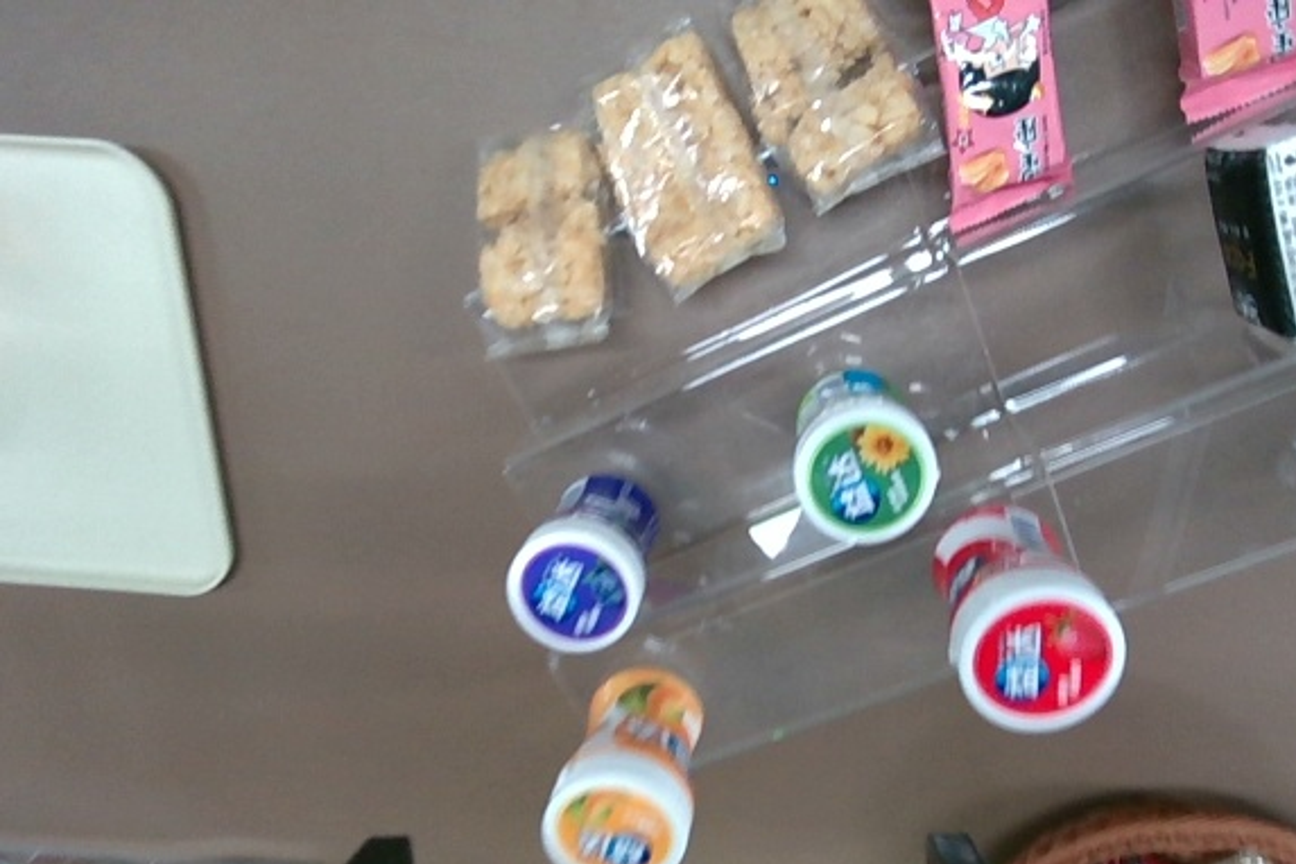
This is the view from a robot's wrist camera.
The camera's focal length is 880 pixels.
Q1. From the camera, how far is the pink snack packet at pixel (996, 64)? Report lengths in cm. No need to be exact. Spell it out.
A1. Thirty-seven centimetres

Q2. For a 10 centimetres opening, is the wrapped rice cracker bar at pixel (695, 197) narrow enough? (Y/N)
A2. Y

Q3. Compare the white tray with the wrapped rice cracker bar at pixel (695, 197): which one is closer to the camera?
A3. The wrapped rice cracker bar

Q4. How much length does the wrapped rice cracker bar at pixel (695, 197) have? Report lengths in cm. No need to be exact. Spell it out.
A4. Ten centimetres

